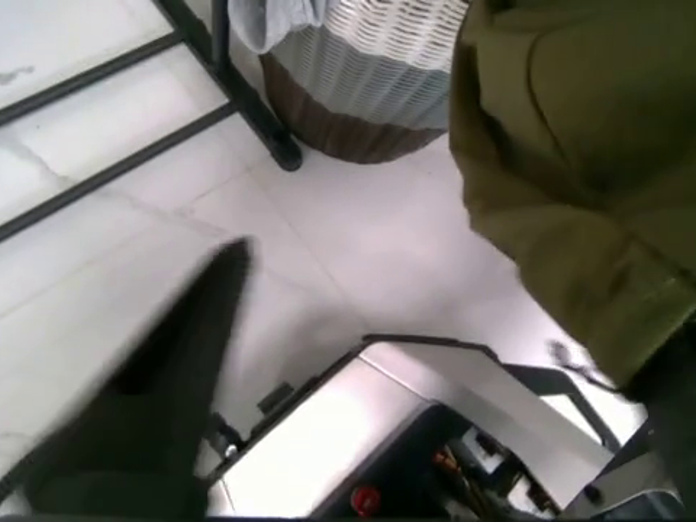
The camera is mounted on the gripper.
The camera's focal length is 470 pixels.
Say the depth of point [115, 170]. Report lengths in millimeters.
727mm
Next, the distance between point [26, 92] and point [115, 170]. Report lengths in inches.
6.6in
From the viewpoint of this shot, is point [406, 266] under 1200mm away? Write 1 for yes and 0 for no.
1
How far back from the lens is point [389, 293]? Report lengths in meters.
0.814m
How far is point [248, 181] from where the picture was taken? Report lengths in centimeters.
78.6cm
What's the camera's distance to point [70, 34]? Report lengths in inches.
29.5in
